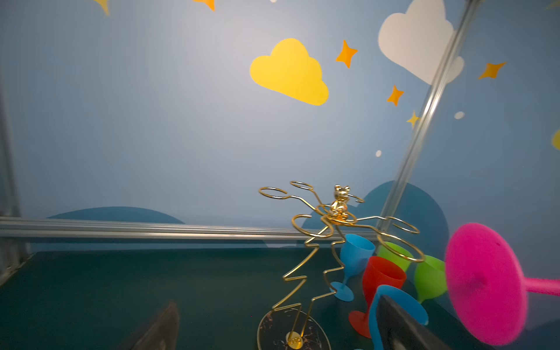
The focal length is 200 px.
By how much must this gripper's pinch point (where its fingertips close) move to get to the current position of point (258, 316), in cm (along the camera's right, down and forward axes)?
(-3.7, 20.4, 34.9)

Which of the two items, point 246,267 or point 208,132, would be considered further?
point 246,267

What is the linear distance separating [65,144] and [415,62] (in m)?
1.039

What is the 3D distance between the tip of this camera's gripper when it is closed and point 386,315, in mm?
50

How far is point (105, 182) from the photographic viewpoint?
0.484 m

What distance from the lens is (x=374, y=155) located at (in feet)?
2.541

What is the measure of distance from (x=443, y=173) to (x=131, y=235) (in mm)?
1024

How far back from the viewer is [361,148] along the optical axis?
0.738 metres

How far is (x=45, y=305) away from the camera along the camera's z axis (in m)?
0.357

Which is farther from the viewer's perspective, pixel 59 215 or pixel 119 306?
pixel 59 215

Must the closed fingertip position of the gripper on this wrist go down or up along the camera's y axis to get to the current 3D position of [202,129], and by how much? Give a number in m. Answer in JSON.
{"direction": "up", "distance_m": 0.210}

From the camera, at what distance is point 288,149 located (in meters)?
0.631

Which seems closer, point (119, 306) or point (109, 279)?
point (119, 306)

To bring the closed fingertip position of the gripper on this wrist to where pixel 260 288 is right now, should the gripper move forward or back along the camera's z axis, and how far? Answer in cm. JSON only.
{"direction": "forward", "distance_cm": 42.7}

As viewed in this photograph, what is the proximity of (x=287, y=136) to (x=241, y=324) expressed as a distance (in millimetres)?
479

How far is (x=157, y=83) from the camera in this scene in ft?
1.483

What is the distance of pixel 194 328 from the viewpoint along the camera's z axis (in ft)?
1.270

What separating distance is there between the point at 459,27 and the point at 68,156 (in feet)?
4.036

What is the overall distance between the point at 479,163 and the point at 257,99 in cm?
73.1

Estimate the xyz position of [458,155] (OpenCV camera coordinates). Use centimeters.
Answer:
(63.9, -13.0, 68.7)

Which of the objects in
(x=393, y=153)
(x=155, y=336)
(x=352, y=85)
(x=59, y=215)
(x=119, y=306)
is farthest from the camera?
(x=393, y=153)

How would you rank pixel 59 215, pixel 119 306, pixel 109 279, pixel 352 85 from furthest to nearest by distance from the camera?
pixel 352 85 → pixel 59 215 → pixel 109 279 → pixel 119 306

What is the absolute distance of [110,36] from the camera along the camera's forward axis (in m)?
0.399

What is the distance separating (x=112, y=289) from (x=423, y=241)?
3.235ft

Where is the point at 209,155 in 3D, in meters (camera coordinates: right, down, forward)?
(-0.187, -0.101, 0.550)

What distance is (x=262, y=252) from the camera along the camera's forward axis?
661 mm

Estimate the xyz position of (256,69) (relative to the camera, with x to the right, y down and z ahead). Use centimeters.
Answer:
(-5.2, -30.6, 51.5)
